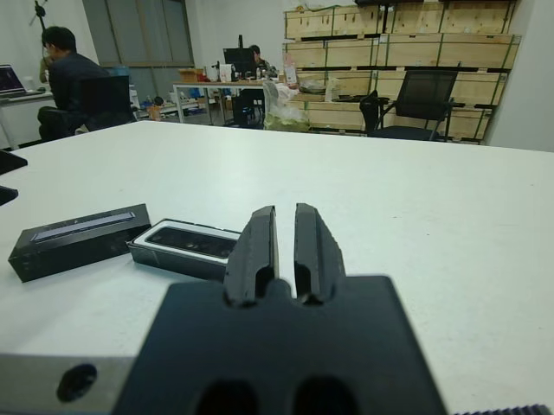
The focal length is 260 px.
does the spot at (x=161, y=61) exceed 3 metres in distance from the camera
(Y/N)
Y

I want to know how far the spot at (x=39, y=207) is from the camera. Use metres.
0.333 metres

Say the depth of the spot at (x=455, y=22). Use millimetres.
2181 millimetres

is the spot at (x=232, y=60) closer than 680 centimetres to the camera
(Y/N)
Y

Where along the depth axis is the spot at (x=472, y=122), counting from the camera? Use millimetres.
2328 millimetres

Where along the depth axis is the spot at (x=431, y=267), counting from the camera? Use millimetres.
225 millimetres

